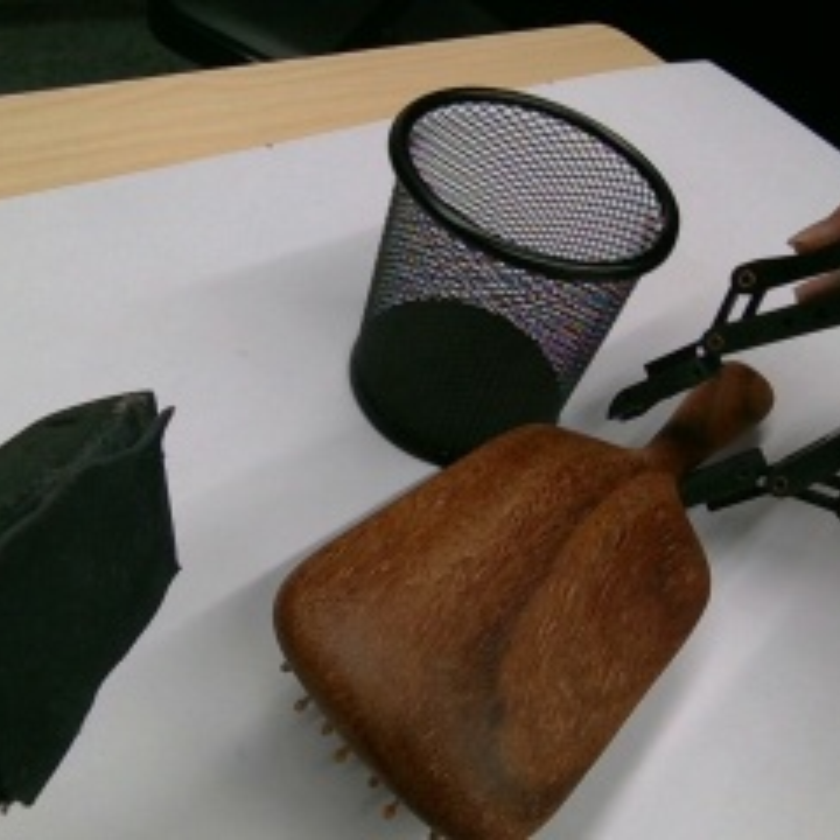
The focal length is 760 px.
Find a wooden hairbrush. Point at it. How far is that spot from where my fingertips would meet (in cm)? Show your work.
Where the fingertips would meet: pixel (553, 433), depth ~ 11.2 cm
Wooden hairbrush: pixel (488, 617), depth ~ 18.4 cm
Forward = object depth - fingertip depth = 18.4 - 11.2 = 7.2 cm
Right of the fingertips ~ -0.9 cm
Down from the fingertips ~ 4.6 cm
Distance = sqrt(forward**2 + right**2 + down**2) = sqrt(7.2**2 + (-0.9)**2 + 4.6**2) = 8.6 cm
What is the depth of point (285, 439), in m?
0.260
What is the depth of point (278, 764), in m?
0.197
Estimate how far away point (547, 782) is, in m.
0.168
